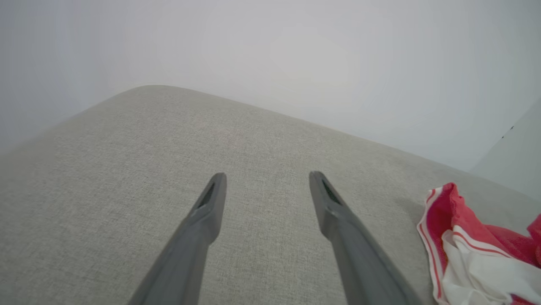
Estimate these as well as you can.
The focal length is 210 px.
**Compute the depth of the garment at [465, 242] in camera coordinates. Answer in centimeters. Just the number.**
20.6

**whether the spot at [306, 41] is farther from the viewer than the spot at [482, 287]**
Yes

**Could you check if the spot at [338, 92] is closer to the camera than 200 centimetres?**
Yes

